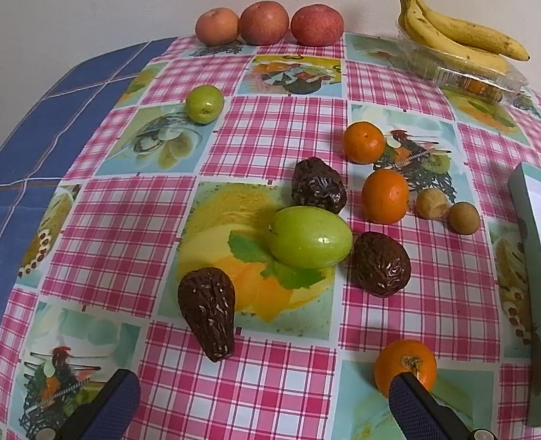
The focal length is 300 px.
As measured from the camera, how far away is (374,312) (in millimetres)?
177

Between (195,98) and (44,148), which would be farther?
(44,148)

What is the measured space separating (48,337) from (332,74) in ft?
1.328

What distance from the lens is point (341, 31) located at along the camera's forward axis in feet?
1.275

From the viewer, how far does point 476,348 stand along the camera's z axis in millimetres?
156

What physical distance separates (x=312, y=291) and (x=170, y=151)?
192 millimetres

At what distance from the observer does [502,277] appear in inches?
7.23

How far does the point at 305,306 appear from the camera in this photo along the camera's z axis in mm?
183

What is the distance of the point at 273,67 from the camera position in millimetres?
353

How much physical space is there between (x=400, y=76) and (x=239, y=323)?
1.212 feet

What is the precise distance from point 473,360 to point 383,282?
0.296ft

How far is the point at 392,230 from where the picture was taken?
0.212 m

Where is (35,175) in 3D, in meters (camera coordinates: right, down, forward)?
(-0.298, -0.076, 0.298)

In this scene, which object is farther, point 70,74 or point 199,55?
point 70,74

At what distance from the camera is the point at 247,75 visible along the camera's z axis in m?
0.344

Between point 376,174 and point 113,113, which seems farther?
point 113,113

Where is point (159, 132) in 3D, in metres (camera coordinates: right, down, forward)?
(-0.117, -0.099, 0.300)

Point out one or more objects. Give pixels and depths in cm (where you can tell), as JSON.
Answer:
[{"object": "clear plastic box", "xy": [475, 77]}, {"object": "small green fruit", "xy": [203, 103], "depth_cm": 27.2}, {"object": "large green fruit", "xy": [310, 237], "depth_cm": 17.4}, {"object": "checked tablecloth", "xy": [227, 428], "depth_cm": 13.9}]
